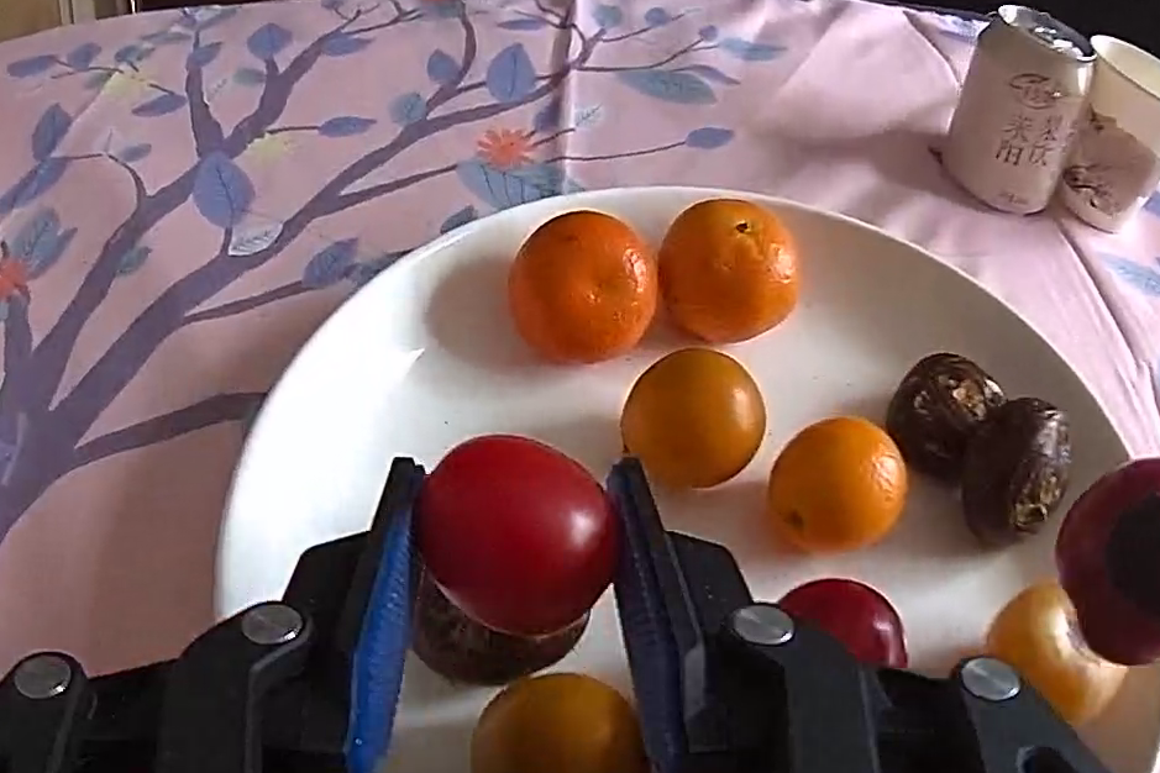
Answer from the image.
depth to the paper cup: 0.26 m.
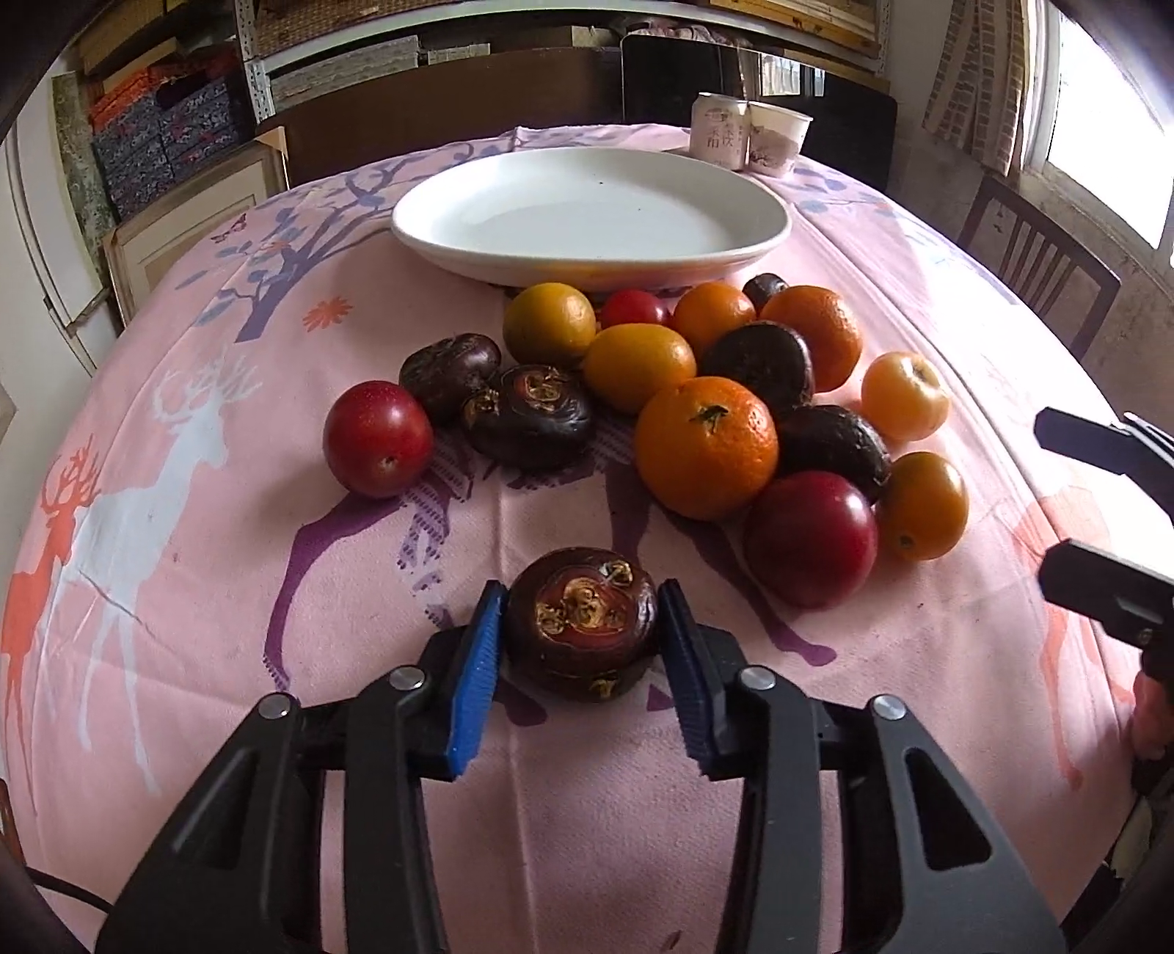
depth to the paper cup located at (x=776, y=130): 0.33 m.
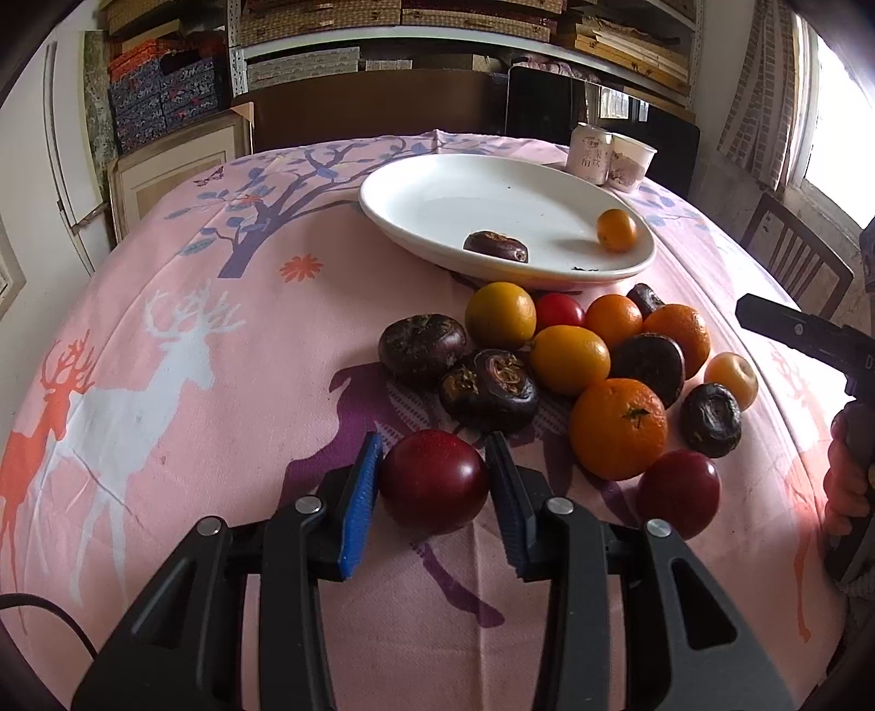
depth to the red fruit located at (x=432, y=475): 0.10 m.
